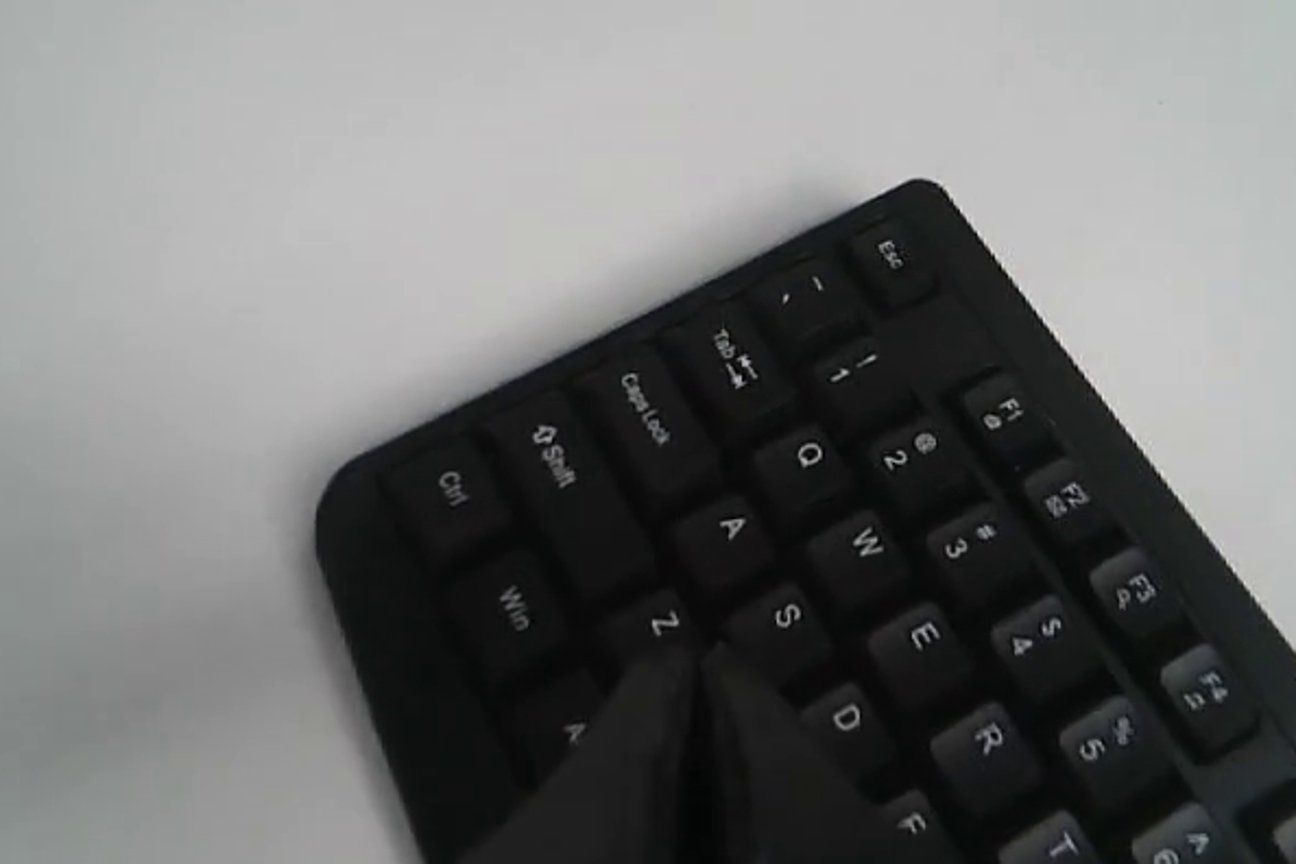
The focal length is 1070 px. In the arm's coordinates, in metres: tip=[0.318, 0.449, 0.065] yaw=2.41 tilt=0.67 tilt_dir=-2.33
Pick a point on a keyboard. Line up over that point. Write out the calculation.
Keyboard: pixel (841, 468)
Going straight down, the gripper lands at: (670, 801)
Offset right in the image ≈ 0.029 m
Offset up in the image ≈ 0.058 m
Image right, in the arm's axes = (cos(yaw), sin(yaw)) = (cos(2.41), sin(2.41)) = (-0.744, 0.668)
Image up, in the arm's axes = (-sin(yaw), cos(yaw)) = (-0.668, -0.744)
Move = offset right * image right + offset up * image up = 0.029 * (-0.744, 0.668) + 0.058 * (-0.668, -0.744) = (-0.060, -0.024) m
Target = tip + move = (0.318, 0.449) + (-0.060, -0.024) = (0.258, 0.425) m
Distance to move = sqrt((-0.060)^2 + (-0.024)^2) = 0.065 m
Already lined up (within 0.02 m)? 0.065 >= 0.02, so no
